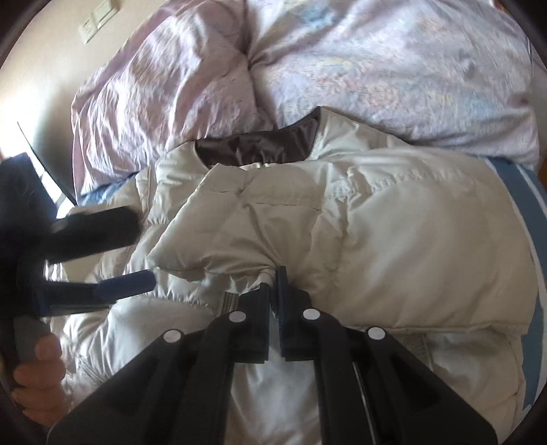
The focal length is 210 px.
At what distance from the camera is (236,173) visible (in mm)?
185

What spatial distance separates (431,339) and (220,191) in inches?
7.48

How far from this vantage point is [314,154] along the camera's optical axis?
25.0 centimetres

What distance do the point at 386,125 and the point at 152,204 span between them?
360mm

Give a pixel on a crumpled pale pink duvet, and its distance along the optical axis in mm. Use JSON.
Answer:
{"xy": [307, 68], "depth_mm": 233}

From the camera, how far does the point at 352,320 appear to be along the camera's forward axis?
0.110 meters

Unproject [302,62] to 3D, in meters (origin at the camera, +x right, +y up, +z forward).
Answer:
(0.043, 0.230, 0.234)

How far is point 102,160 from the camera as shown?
34.9 centimetres

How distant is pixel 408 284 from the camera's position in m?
0.109

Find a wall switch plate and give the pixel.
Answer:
(99, 20)

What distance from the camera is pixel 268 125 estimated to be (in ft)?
1.001

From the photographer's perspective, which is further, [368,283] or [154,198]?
[154,198]

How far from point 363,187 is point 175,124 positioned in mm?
298

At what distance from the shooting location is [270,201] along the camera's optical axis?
0.169m

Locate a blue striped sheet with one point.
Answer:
(527, 191)

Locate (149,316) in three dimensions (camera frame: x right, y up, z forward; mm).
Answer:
(-95, -72, 130)

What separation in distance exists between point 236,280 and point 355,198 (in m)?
0.109

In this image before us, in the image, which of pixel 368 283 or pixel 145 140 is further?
pixel 145 140

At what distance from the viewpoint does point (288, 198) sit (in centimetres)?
16.9

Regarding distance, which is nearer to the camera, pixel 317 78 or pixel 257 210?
pixel 257 210
